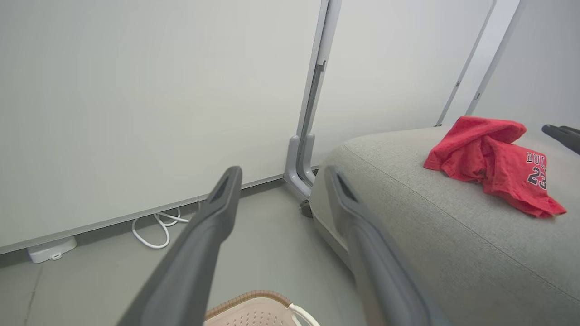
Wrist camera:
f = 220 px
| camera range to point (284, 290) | 21.5 inches |
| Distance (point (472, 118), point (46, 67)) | 31.0 inches |
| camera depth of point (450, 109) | 51.9 inches |
